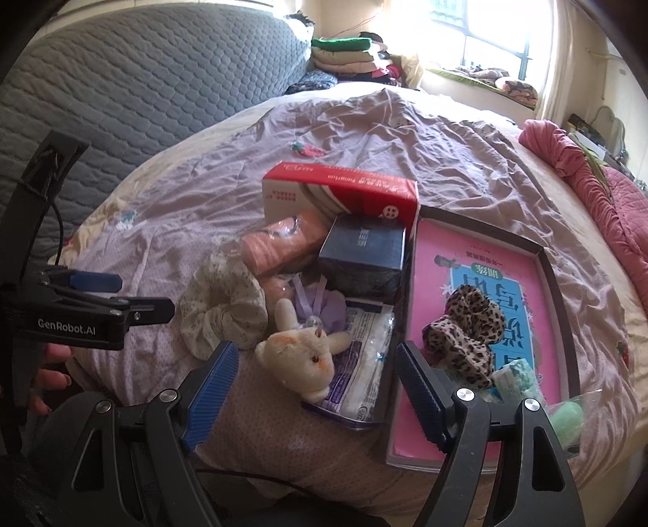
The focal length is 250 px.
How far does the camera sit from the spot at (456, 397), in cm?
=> Estimated at 7.1 cm.
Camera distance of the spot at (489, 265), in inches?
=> About 10.9 in.
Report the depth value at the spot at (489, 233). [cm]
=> Close to 29.4 cm.
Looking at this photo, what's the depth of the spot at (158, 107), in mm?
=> About 474 mm.
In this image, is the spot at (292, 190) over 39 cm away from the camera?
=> no
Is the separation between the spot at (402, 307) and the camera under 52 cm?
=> yes
